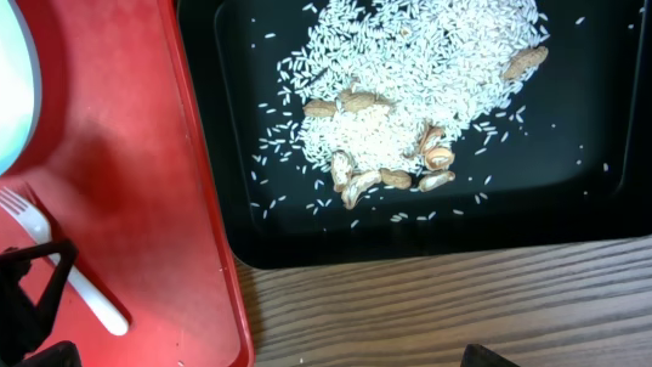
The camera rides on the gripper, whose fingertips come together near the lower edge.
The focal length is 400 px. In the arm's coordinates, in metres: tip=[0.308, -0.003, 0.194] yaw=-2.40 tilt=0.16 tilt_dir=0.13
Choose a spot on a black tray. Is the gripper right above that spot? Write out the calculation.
Black tray: pixel (560, 201)
Spot straight below the gripper: (308, 176)
Gap right in the picture ≈ 0.168 m
Gap up in the picture ≈ -0.009 m
Picture right, in the arm's axes = (cos(yaw), sin(yaw)) = (cos(-2.40), sin(-2.40)) = (-0.737, -0.675)
Picture up, in the arm's axes = (-sin(yaw), cos(yaw)) = (0.675, -0.737)
Move = gap right × picture right + gap up × picture up = 0.168 × (-0.737, -0.675) + (-0.009) × (0.675, -0.737) = (-0.130, -0.107) m
Target = tip + move = (0.308, -0.003) + (-0.130, -0.107) = (0.178, -0.110) m
Distance to move = √((-0.130)² + (-0.107)²) = 0.168 m
Lined up (within 0.02 m)? 0.168 ≥ 0.02, so no
